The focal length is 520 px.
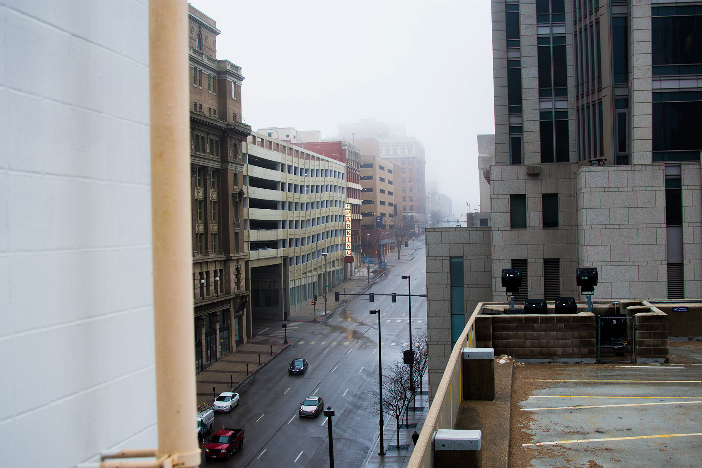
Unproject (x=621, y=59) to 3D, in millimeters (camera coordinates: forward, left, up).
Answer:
(26234, -13598, 8774)

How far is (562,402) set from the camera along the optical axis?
41.5 ft

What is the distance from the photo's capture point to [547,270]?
28.2m

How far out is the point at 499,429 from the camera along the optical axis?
10906 mm

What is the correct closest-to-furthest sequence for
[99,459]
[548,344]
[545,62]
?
[99,459], [548,344], [545,62]

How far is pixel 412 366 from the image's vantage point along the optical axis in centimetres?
4159

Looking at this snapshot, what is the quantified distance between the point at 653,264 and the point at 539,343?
489 inches

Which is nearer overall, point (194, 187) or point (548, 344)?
point (548, 344)

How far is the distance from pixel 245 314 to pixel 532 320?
48.8 m

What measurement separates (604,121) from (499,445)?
2153cm

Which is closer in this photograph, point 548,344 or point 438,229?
point 548,344

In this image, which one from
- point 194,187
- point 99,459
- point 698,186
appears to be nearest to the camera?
point 99,459

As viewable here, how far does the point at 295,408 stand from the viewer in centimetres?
3969

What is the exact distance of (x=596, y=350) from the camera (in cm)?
1600

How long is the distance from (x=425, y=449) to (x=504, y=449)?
11.7ft

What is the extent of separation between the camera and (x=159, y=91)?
12.3 ft

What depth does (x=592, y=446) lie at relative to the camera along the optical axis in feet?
33.7

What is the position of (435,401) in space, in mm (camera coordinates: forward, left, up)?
(8695, -1407, -2798)

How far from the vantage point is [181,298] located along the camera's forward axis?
3.74 m

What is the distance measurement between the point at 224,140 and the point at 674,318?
4553 centimetres

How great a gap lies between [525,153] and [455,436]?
23952mm

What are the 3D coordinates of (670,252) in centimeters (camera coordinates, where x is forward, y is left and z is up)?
(2500, -1534, -87)

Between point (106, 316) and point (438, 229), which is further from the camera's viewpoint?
point (438, 229)
